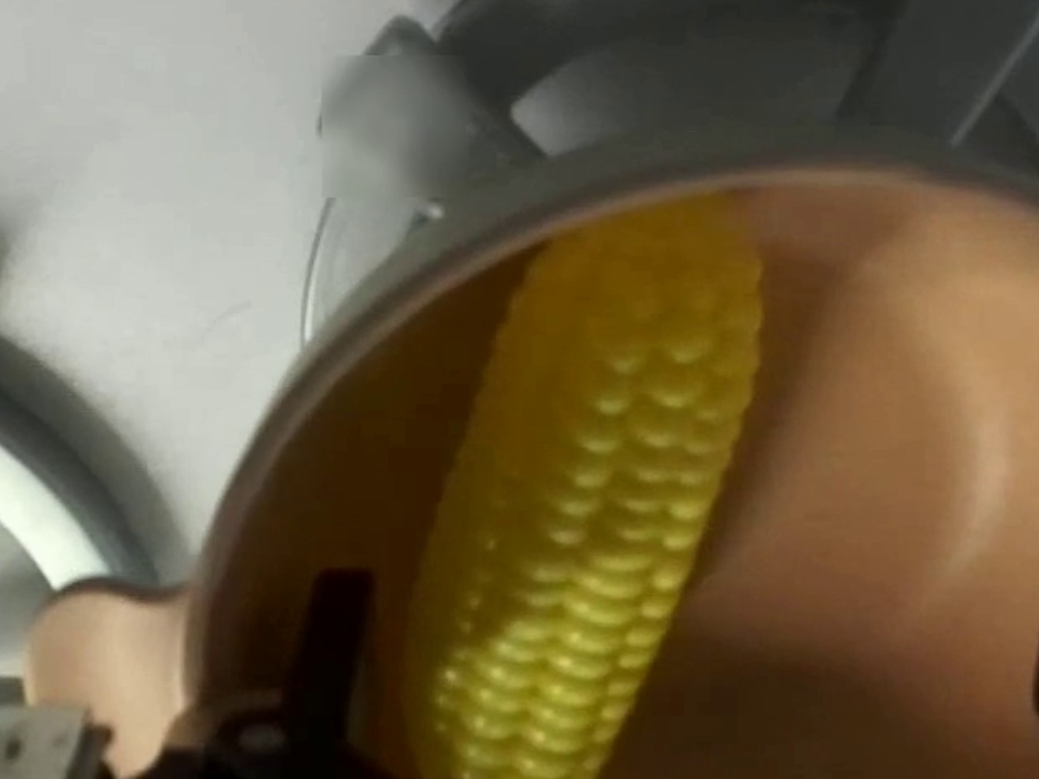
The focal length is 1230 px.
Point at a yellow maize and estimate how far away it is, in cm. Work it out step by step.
Position in the image: (604, 426)
Endpoints: (458, 450), (698, 535)
Size in the image = sqrt((698 - 458)^2 + (535 - 450)^2) = 255 px
Physical size ≈ 3.0 cm
Distance = focal length * physical size / size in the image = 1230 * 3.0 / 255 = 14.5 cm
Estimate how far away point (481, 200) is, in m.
0.119
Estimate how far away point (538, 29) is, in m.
0.161
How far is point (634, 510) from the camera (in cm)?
13.9
